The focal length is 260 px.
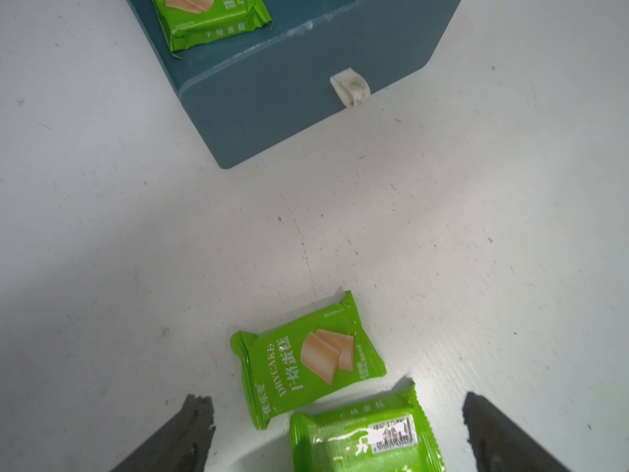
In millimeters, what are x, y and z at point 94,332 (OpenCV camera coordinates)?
(-132, 55, 161)

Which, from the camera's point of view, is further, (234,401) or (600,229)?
(600,229)

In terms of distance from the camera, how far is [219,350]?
16.3cm

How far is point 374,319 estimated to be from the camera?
0.571 ft

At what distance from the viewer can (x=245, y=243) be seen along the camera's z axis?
0.181m

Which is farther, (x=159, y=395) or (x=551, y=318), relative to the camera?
(x=551, y=318)

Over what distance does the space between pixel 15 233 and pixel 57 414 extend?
0.349 ft

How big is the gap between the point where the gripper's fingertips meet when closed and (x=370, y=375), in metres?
0.074

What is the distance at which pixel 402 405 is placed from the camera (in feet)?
0.494

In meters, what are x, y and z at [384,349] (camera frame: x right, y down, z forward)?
(0.046, 0.071, 0.170)

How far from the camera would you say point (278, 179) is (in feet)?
0.637

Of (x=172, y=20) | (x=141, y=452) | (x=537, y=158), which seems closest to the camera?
(x=141, y=452)

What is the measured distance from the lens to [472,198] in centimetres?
20.3

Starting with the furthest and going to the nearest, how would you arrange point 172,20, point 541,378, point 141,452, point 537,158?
point 537,158 > point 172,20 > point 541,378 > point 141,452

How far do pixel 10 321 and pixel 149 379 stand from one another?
3.42 inches

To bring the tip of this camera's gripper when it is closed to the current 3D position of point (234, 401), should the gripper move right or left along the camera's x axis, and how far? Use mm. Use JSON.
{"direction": "left", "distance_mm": 52}

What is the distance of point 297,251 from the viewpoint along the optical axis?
7.16 inches

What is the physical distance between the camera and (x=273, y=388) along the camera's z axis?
147mm

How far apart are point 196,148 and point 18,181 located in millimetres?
112

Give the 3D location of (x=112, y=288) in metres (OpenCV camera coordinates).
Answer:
(-0.126, 0.031, 0.168)

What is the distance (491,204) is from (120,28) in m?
0.310

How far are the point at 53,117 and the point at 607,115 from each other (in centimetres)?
44.4

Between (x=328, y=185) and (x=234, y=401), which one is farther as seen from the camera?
(x=328, y=185)

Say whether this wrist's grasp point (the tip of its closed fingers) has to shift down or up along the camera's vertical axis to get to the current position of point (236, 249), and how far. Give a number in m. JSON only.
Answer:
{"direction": "up", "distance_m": 0.047}

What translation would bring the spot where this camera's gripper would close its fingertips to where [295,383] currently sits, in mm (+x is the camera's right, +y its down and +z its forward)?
(-14, 24, 57)

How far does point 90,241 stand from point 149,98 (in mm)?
103

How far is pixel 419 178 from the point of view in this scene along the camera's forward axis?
20.3 cm
